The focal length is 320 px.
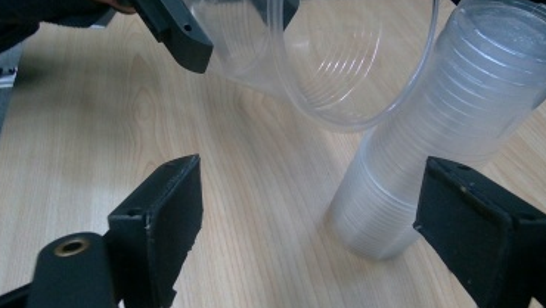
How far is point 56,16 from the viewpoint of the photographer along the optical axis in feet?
0.74

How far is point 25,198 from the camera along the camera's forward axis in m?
0.25

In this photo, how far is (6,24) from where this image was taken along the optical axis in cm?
22.7

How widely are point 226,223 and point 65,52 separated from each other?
274mm

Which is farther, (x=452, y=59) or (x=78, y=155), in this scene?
(x=78, y=155)

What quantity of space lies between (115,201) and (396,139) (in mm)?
217

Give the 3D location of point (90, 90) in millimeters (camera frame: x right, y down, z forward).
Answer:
(-185, -64, 327)

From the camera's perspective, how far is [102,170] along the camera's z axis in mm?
275

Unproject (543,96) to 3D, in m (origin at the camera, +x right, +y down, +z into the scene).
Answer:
(0.108, -0.023, 0.126)

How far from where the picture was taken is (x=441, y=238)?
86 mm

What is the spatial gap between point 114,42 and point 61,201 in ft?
0.68

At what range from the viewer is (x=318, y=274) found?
238 millimetres

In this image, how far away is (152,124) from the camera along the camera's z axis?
30.9cm

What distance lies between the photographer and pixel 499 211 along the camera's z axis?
0.221 feet

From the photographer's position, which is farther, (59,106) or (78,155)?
(59,106)

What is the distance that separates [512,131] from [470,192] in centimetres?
9.3

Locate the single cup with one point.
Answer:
(320, 52)

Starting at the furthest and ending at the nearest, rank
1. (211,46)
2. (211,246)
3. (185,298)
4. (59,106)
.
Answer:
(59,106), (211,246), (185,298), (211,46)
